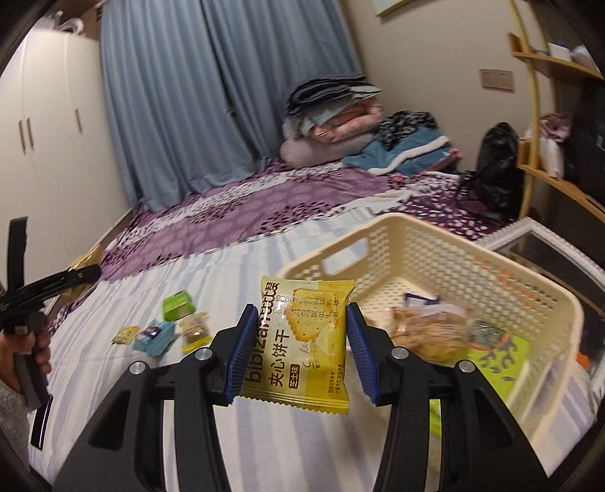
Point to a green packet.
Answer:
[499,360]

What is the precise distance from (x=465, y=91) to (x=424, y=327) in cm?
110.2

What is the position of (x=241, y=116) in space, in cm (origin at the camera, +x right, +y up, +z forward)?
(-38.3, 84.8, 127.7)

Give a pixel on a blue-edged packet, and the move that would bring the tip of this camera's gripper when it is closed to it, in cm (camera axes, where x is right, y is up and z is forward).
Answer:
[420, 299], offset (15.1, -2.8, 13.7)

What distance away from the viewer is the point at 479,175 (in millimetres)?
606

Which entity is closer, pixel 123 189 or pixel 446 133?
pixel 446 133

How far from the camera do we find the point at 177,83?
1.060 meters

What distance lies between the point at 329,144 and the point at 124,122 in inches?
54.91

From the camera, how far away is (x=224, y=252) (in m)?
0.719

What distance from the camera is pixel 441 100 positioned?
0.839 m

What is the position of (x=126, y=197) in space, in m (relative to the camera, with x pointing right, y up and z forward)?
(-1.242, 0.367, 1.269)

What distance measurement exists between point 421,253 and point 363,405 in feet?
0.661

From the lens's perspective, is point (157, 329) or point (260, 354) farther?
point (157, 329)

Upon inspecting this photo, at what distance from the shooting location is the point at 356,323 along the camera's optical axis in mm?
96

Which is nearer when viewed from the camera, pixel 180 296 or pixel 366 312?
pixel 366 312

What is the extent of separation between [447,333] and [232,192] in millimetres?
1297

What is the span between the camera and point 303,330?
0.108 meters

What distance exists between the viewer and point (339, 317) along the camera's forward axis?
11.2cm

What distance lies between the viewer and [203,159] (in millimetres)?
1397
